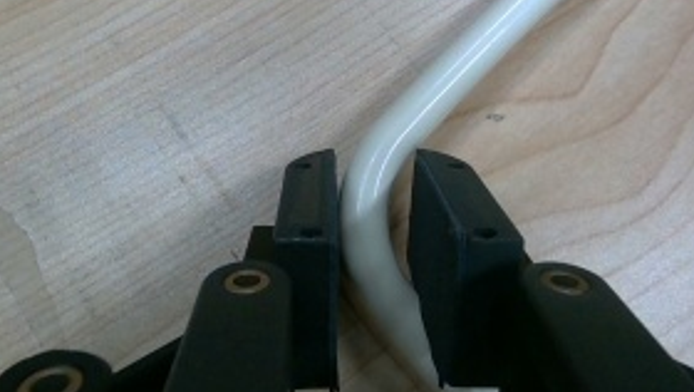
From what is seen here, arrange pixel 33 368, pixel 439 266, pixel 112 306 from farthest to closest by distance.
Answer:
pixel 112 306
pixel 439 266
pixel 33 368

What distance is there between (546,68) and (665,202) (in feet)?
0.124

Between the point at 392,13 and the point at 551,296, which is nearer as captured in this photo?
the point at 551,296

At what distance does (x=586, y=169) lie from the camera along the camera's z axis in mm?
117

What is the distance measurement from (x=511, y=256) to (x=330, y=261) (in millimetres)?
25

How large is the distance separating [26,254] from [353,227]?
2.75 inches

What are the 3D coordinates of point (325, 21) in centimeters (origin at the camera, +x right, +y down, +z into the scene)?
(-0.5, -4.0, 12.1)

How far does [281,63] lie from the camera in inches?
4.68

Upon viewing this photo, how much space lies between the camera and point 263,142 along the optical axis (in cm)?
11.5

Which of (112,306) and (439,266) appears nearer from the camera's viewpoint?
(439,266)

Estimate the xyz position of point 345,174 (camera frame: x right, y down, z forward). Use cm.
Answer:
(0.0, -0.4, 9.7)

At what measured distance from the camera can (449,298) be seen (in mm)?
77

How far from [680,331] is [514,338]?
0.190ft

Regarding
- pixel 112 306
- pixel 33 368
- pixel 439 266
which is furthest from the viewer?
pixel 112 306

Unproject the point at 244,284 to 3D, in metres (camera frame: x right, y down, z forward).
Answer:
(-0.014, 0.012, 0.072)

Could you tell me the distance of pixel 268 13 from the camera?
4.77 inches

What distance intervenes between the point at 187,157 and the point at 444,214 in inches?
2.40

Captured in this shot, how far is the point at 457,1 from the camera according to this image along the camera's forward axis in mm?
123

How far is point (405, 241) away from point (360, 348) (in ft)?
0.069

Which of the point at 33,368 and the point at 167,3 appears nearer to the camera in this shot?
the point at 33,368

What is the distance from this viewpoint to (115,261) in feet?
0.359

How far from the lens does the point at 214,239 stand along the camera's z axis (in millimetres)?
111

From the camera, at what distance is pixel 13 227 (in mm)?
110
